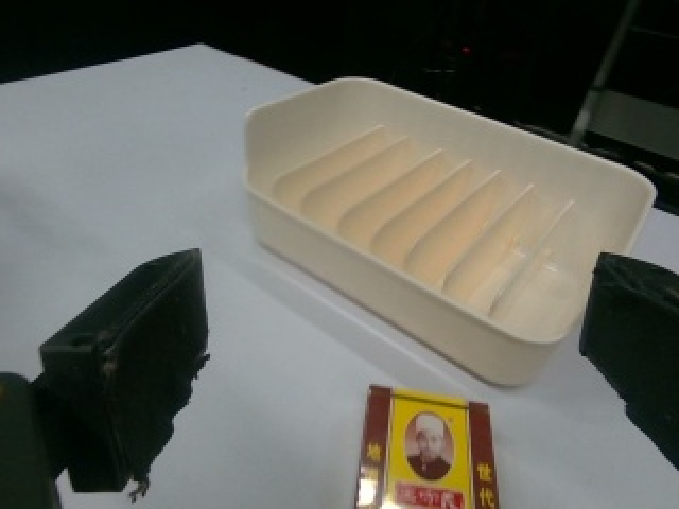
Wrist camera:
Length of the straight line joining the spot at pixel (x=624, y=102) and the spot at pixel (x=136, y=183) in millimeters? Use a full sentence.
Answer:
Going straight from the spot at pixel (x=624, y=102) to the spot at pixel (x=136, y=183) covers 1714 millimetres.
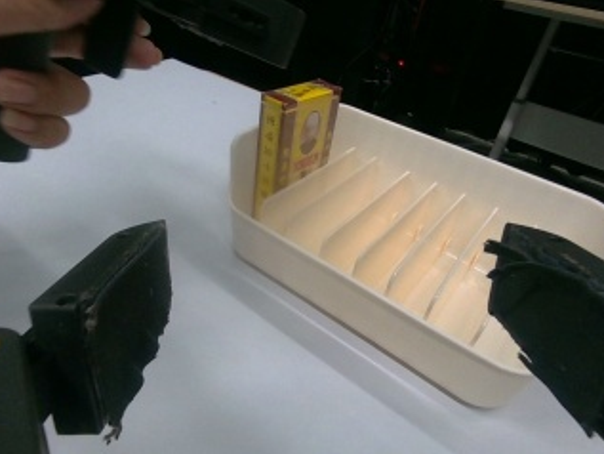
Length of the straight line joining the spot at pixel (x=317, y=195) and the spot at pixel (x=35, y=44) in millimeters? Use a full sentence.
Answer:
Going straight from the spot at pixel (x=317, y=195) to the spot at pixel (x=35, y=44) covers 196 millimetres.
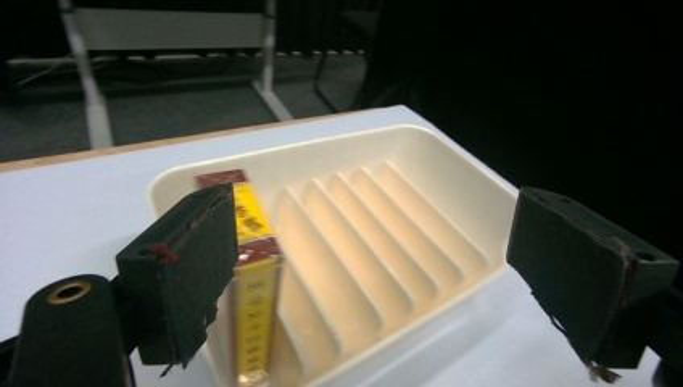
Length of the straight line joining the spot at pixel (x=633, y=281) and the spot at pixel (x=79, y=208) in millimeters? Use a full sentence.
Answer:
Going straight from the spot at pixel (x=633, y=281) to the spot at pixel (x=79, y=208) covers 360 millimetres.
